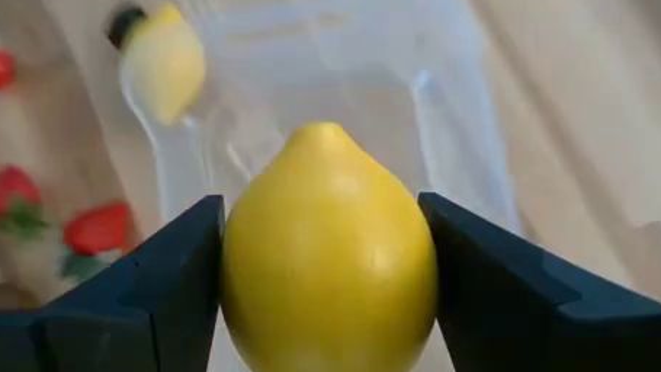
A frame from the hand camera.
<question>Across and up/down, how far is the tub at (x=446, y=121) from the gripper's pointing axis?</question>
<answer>right 7.8 cm / down 2.8 cm</answer>
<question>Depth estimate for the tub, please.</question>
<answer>about 25.5 cm</answer>
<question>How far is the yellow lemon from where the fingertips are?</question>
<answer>about 3.2 cm</answer>
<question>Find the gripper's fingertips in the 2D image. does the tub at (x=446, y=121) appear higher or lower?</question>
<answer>higher</answer>
